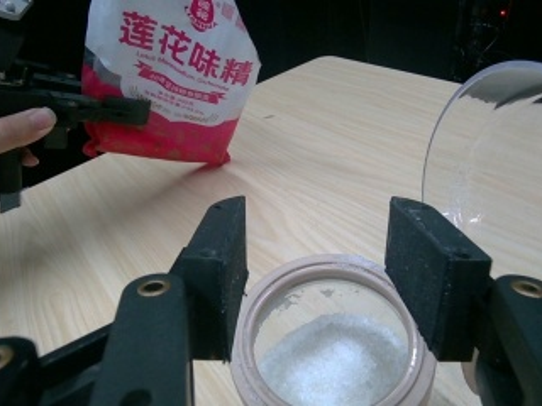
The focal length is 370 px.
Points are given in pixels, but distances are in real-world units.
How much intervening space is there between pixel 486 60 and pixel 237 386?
6.535ft

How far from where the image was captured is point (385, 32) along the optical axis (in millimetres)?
1430

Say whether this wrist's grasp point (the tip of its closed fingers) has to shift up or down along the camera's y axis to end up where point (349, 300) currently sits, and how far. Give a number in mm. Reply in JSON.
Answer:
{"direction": "down", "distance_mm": 37}

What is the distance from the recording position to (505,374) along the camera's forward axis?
64mm

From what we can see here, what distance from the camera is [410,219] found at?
8.7 centimetres

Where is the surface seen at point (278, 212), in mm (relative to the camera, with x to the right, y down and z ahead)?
(7, 9, 342)

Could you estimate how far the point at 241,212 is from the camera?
0.095 metres

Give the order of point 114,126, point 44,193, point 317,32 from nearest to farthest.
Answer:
1. point 114,126
2. point 44,193
3. point 317,32

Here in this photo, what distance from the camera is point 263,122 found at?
488 mm

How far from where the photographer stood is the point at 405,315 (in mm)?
142

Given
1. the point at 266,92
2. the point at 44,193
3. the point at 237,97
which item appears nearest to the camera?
the point at 237,97

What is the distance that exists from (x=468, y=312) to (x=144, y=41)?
12.07 inches

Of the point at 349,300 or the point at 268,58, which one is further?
the point at 268,58

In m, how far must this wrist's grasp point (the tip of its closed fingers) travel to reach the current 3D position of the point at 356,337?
0.066

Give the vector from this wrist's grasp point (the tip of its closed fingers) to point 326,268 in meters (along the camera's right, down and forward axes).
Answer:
(0.012, 0.023, 0.054)

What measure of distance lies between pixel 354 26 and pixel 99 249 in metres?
1.427

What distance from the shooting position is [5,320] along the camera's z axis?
29.5cm

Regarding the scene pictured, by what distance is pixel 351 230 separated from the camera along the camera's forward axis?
308 millimetres

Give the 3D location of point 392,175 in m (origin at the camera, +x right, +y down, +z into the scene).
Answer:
(0.119, -0.028, 0.358)

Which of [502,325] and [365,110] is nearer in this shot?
[502,325]

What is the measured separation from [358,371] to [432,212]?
79mm

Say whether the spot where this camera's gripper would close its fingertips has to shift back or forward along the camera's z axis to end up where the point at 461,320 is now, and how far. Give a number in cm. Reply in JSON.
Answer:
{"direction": "back", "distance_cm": 4.0}

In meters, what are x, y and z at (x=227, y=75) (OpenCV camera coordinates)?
(-0.039, -0.118, 0.340)

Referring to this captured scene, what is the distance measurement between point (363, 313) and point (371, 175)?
0.745ft

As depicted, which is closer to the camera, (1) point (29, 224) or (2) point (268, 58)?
(1) point (29, 224)

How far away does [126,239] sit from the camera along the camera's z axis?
348 mm

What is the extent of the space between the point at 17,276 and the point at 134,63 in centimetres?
21.3
